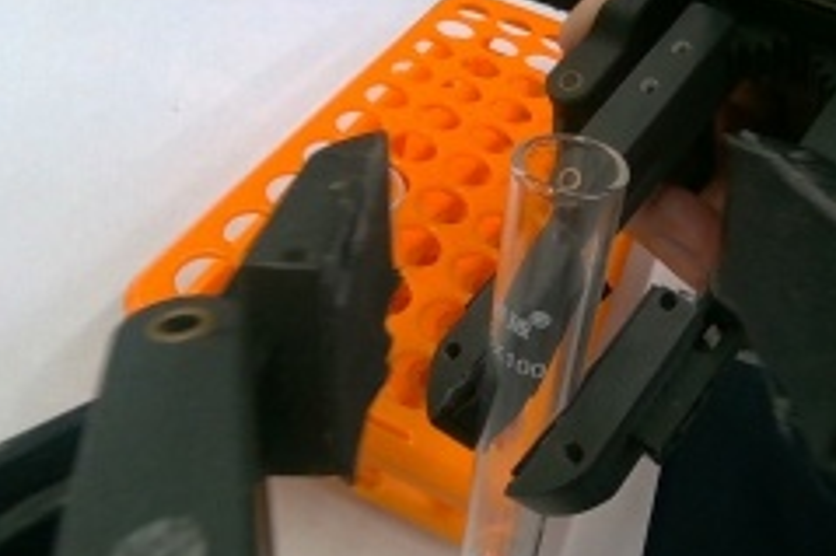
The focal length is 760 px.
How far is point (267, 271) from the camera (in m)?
0.073
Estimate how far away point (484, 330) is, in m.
0.122
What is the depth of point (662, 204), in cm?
15.4
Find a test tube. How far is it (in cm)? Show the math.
Location: (568, 173)
Endpoints: (487, 360), (581, 373)
Size in pixels = √((581 - 487)² + (373 - 360)²) = 95 px
True size ≈ 1.3 cm
Depth = focal length · true size / size in pixels = 760 · 1.3 / 95 = 10.4 cm
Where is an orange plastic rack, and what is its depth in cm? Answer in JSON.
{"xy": [449, 89], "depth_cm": 32.2}
